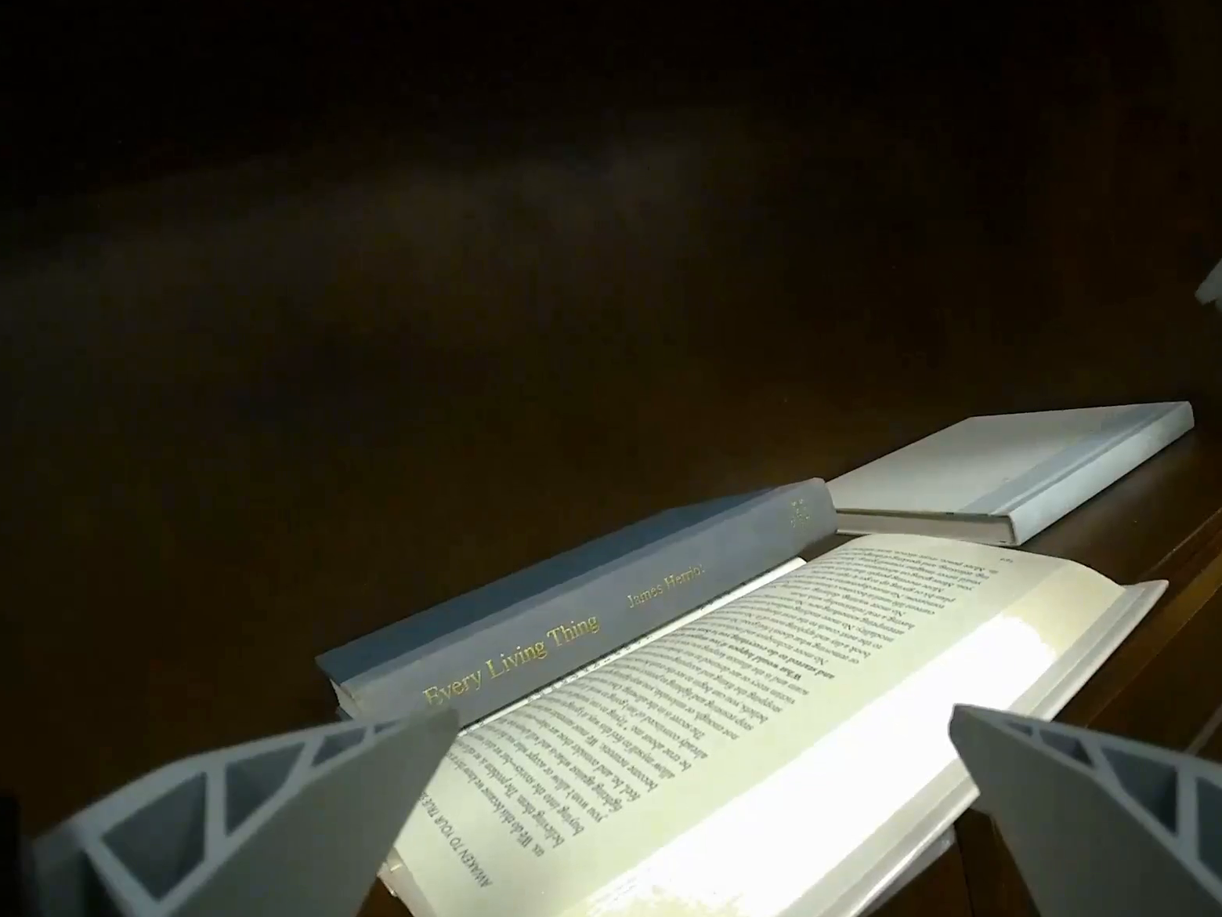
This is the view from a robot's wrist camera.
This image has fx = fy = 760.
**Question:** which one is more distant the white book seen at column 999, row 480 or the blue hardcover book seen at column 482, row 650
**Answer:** The white book.

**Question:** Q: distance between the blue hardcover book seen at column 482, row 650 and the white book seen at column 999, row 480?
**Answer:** 328 millimetres.

